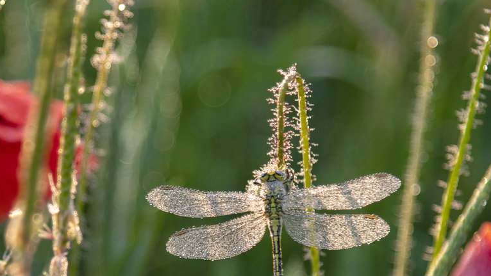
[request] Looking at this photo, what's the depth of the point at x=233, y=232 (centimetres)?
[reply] Around 31.7 cm.
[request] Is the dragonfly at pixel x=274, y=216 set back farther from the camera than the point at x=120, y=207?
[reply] no
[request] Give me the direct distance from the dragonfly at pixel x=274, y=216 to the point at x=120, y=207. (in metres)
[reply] It comes to 0.142 m.
